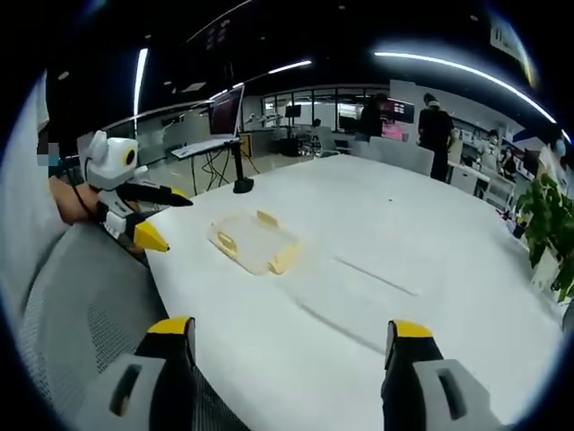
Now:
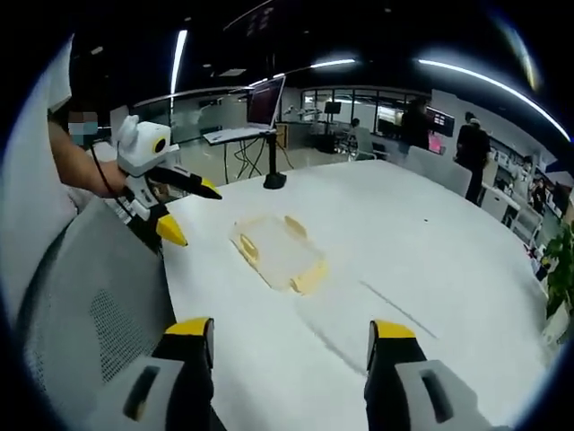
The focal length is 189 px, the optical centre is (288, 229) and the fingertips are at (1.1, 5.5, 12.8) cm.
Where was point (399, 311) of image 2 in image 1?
[378, 279]
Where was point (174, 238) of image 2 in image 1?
[155, 244]
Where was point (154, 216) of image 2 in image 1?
[131, 224]
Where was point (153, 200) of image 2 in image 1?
[128, 210]
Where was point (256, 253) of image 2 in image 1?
[233, 245]
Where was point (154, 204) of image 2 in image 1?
[129, 213]
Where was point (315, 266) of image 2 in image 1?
[290, 248]
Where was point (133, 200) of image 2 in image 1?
[107, 212]
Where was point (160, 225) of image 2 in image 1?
[138, 232]
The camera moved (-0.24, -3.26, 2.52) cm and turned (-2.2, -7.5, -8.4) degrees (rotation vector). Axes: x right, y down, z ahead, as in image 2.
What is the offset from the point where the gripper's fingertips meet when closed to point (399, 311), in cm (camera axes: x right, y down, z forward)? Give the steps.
Same point in image 1: (378, 279)
Lens distortion: too large to triangulate
Depth by eye ≈ 21.7 cm
Right of the camera ≈ 15.8 cm
Down from the camera ≈ 11.6 cm
Offset = (right, down, depth) - fingertips = (15.8, 11.6, 21.7) - (1.1, 5.5, 12.8) = (14.7, 6.1, 8.9) cm
Between the fingers? no
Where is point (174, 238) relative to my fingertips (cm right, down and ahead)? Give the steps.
Same point in image 1: (155, 244)
Lens distortion: too large to triangulate
Depth by eye ≈ 21.3 cm
Right of the camera ≈ -14.8 cm
Down from the camera ≈ 1.2 cm
Offset = (right, down, depth) - fingertips = (-14.8, 1.2, 21.3) - (1.1, 5.5, 12.8) = (-15.9, -4.3, 8.5) cm
Between the fingers? no
